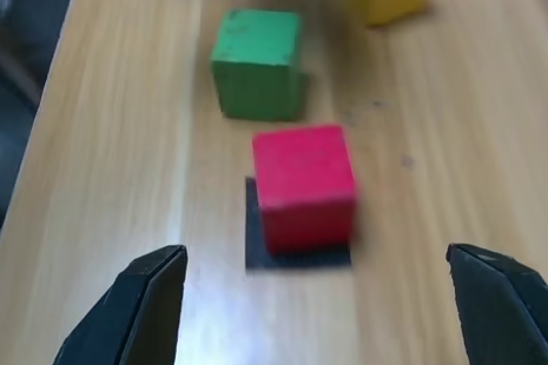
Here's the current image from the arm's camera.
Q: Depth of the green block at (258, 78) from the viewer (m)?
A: 0.238 m or so.
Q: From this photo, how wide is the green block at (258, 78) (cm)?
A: Roughly 4.4 cm.
